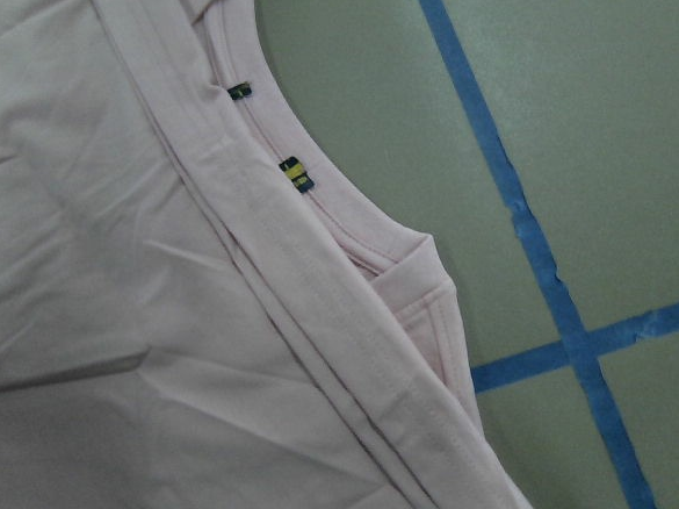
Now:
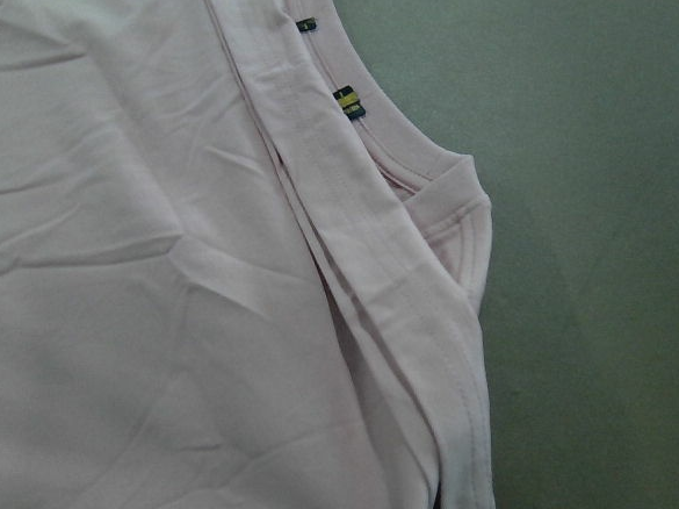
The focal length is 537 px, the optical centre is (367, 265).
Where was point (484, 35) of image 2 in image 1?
out of view
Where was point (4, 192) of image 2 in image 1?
out of view
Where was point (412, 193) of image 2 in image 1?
moved
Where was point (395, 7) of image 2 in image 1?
out of view
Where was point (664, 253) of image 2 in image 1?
out of view
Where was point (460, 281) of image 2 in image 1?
moved
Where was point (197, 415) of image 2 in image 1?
out of view
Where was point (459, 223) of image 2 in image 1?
moved
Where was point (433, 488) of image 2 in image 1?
out of view
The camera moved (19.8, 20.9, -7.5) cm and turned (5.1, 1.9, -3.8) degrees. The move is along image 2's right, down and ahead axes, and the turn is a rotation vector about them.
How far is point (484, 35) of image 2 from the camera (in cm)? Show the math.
Match in image 1: out of view, so can't triangulate
Estimated depth ≈ 25.4 cm
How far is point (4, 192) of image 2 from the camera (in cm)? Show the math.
Match in image 1: out of view, so can't triangulate
Estimated depth ≈ 22.8 cm
